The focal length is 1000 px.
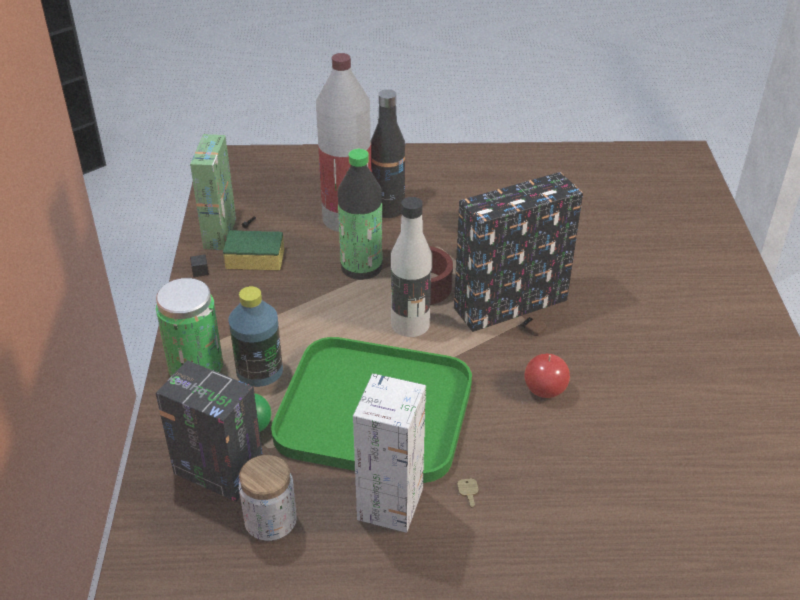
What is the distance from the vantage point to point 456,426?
137.5 cm

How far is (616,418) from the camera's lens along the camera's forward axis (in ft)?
4.644

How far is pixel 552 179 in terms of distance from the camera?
1494 millimetres

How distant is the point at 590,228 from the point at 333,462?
68.4 cm

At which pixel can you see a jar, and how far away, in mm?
(267, 497), 1199 mm

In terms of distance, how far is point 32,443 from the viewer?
1.697 metres

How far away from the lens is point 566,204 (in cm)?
146.8

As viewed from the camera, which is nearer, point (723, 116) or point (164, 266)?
point (164, 266)

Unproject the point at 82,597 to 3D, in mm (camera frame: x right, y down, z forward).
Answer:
(-625, 585, 1968)

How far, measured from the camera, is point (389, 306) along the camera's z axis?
1595mm

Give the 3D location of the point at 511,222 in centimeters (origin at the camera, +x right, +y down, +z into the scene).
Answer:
(16.0, -11.2, 143.9)

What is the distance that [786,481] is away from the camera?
1331mm

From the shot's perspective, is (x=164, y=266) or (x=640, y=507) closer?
(x=640, y=507)

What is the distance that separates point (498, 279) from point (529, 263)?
5.4 cm

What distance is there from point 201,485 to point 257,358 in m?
0.200

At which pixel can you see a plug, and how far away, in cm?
[534,326], 154.4 cm

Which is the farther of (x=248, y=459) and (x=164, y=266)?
(x=164, y=266)

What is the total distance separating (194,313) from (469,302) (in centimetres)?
41.7

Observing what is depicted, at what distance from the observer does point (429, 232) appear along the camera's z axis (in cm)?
174.4
